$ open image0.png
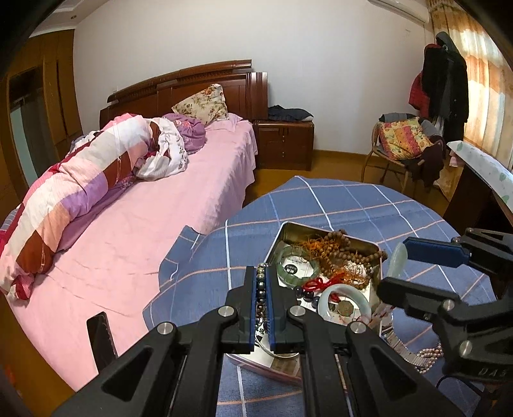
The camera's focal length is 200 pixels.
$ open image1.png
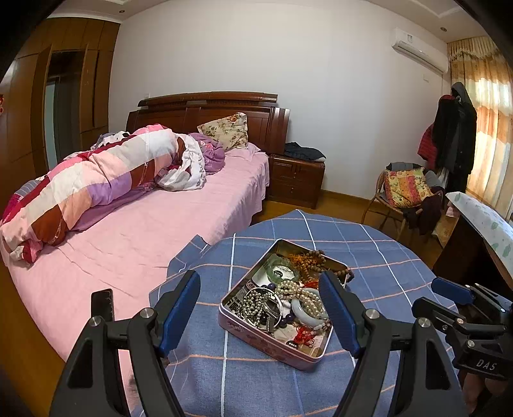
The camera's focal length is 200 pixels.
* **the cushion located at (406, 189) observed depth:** 125.4 centimetres.
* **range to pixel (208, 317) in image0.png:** 7.3 centimetres.
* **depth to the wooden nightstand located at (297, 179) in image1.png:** 183.7 centimetres.
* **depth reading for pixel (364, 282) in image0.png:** 24.3 centimetres.
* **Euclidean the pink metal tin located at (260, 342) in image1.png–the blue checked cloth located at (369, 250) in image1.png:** 36.9 centimetres.
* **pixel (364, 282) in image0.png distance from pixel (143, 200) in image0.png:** 78.2 centimetres.
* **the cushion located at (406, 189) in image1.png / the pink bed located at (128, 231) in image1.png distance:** 181.6 centimetres.
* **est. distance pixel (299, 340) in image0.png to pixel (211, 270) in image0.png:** 22.1 centimetres.
